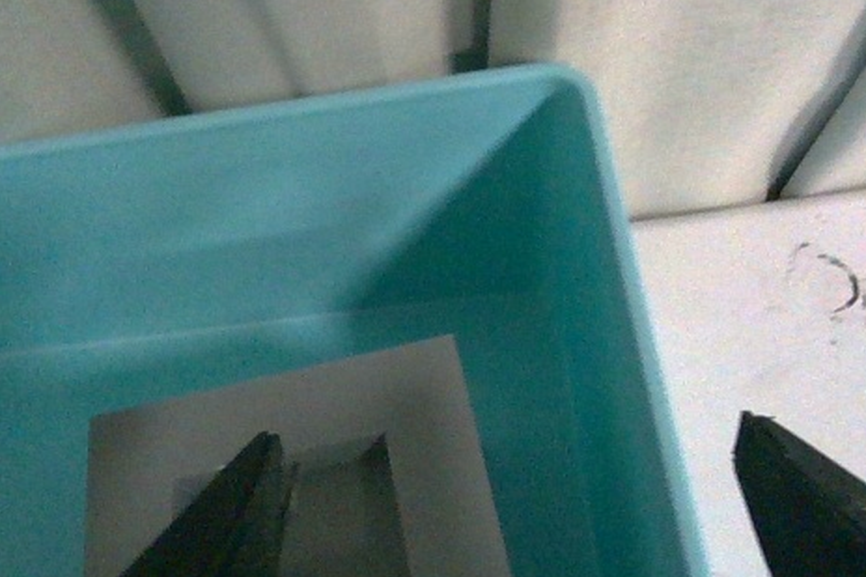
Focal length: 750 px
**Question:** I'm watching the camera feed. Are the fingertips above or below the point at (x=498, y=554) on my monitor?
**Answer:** above

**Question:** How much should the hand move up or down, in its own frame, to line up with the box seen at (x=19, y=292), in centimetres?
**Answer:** 6 cm down

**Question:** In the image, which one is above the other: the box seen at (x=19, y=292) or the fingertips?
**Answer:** the box seen at (x=19, y=292)

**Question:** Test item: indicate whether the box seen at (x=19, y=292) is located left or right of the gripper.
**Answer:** left

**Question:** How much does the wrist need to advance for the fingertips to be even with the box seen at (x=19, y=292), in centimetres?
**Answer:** 14 cm

